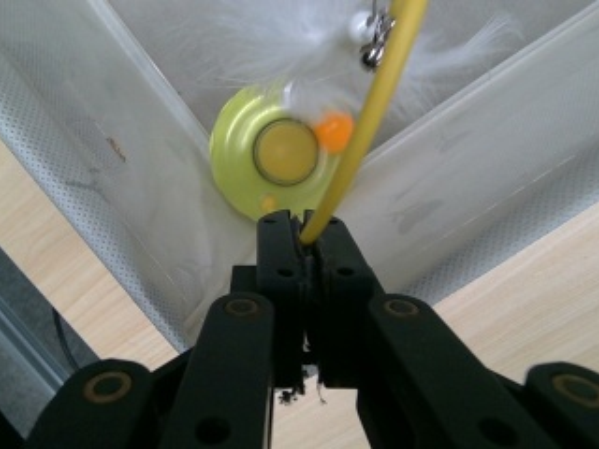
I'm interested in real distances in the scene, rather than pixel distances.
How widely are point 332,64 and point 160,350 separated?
0.255 m

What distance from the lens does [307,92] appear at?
0.264 m

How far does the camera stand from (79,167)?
10.8 centimetres

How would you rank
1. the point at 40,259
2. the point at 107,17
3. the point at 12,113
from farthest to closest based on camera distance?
1. the point at 40,259
2. the point at 107,17
3. the point at 12,113

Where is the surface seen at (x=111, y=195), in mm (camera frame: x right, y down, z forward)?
(-56, -9, 116)

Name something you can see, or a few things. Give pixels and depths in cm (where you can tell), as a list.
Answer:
- small silver bell [371,38]: 26.5 cm
- round yellow-green disc [277,154]
- thin yellow wand [362,122]

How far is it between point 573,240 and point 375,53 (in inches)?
7.57

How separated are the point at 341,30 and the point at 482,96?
0.099 meters

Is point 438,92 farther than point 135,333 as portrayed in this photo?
No

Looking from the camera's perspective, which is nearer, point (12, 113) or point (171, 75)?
point (12, 113)

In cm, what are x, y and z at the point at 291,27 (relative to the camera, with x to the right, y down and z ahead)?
(-0.6, -12.9, 26.6)

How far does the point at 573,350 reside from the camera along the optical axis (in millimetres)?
324

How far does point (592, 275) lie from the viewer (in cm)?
31.0

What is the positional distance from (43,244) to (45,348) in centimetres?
91.8

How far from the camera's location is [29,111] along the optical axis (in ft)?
0.334

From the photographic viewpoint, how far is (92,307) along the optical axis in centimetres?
31.5

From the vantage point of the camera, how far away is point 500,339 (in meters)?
0.322

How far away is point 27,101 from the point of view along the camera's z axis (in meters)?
0.103
